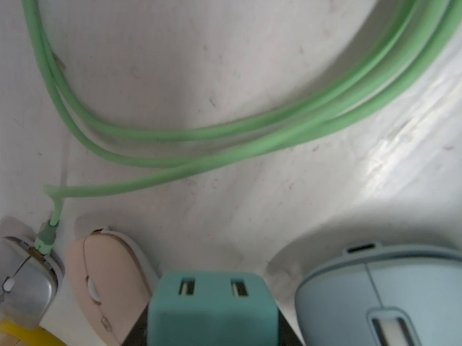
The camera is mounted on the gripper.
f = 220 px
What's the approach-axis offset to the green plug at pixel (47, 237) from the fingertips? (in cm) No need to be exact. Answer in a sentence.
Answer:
The approach depth from the fingertips to the green plug at pixel (47, 237) is about 5 cm.
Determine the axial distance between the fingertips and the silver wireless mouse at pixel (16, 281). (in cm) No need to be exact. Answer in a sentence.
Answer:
In the gripper's forward direction, the gap from the tips to the silver wireless mouse at pixel (16, 281) measures 4 cm.
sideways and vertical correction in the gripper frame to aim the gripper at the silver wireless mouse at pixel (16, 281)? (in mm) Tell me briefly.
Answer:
Move 131 mm to the left and 35 mm down.
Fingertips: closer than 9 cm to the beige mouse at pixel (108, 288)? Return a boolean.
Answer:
true
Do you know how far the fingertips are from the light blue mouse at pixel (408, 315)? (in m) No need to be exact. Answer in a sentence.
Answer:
The distance separating the light blue mouse at pixel (408, 315) from the fingertips is 0.07 m.
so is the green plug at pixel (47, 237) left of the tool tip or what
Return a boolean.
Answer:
true
